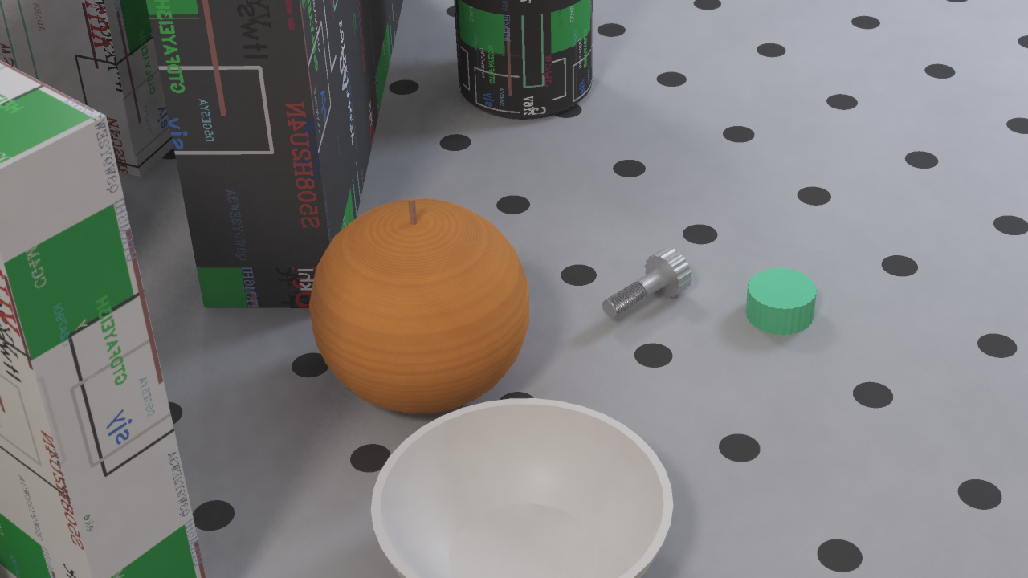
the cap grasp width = 3 cm
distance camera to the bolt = 62 cm
